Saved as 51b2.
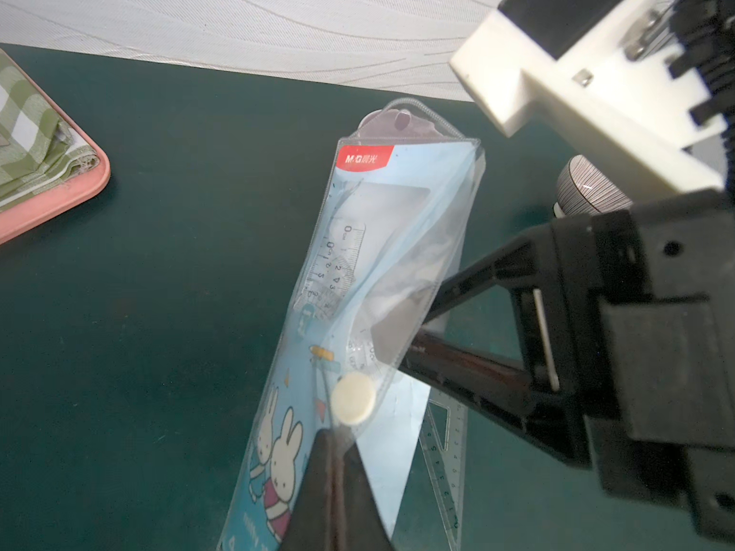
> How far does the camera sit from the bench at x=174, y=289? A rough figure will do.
248 mm
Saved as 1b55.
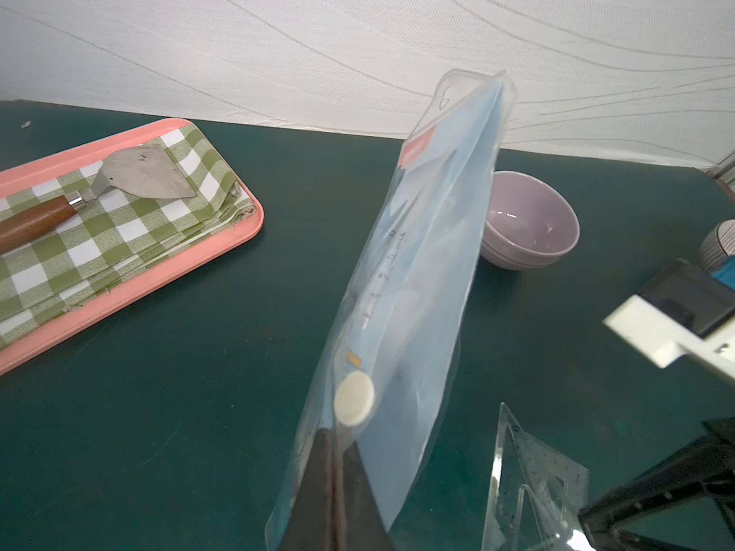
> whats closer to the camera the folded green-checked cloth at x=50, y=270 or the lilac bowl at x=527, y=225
the folded green-checked cloth
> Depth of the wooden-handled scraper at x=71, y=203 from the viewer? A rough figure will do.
286 mm
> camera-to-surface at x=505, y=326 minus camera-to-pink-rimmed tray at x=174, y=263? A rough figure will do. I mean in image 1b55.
53 mm
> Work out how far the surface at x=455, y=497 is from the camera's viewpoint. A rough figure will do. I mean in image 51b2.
261 mm
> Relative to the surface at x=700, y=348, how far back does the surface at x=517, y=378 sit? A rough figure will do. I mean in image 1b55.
171 mm
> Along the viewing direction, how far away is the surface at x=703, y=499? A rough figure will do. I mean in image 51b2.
74 mm
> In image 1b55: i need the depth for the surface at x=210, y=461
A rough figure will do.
235 mm
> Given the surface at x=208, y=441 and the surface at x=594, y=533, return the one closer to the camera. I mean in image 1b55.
the surface at x=594, y=533
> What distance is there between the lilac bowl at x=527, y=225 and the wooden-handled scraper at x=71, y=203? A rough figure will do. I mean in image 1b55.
491 mm
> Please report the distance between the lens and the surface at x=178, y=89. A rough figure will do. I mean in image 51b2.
346 mm
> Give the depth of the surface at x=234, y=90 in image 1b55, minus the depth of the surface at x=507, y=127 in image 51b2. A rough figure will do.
304 mm
